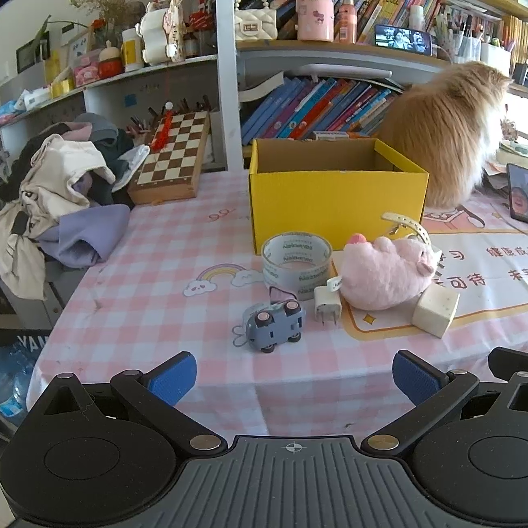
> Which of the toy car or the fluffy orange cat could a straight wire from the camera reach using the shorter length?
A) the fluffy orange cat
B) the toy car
B
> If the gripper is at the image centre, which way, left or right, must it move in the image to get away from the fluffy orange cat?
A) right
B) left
B
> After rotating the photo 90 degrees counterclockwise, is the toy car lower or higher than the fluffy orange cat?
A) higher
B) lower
B
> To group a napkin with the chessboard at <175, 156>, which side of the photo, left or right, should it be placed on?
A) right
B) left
B
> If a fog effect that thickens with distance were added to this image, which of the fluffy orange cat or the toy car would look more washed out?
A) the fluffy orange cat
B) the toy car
A
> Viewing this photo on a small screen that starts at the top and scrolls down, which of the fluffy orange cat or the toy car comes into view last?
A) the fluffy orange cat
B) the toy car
B
